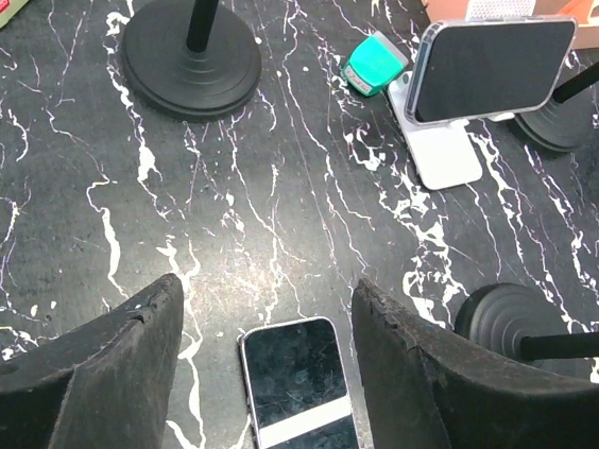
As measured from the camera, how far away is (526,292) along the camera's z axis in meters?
0.402

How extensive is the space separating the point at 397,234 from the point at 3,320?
0.977 feet

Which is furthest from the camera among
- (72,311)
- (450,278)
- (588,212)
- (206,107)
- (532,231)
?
(588,212)

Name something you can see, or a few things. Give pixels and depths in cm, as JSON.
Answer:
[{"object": "phone", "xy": [296, 370], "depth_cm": 32.1}]

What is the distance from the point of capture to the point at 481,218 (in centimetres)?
42.9

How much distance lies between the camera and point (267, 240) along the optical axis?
352mm

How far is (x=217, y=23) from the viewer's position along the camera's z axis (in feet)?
1.232

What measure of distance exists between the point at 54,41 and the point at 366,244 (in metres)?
0.291

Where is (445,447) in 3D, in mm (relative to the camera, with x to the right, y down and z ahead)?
(22, 33, 69)

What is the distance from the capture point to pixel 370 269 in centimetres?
37.5

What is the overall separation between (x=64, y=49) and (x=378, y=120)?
10.52 inches

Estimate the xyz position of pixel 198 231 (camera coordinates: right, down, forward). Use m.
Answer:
(-0.075, 0.006, 0.335)

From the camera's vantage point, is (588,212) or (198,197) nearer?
(198,197)

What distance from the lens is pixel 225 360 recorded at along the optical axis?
0.314m

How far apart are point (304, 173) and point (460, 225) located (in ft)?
0.496

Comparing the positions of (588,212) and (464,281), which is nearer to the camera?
(464,281)

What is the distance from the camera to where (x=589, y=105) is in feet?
1.650

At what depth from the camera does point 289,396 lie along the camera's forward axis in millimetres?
315
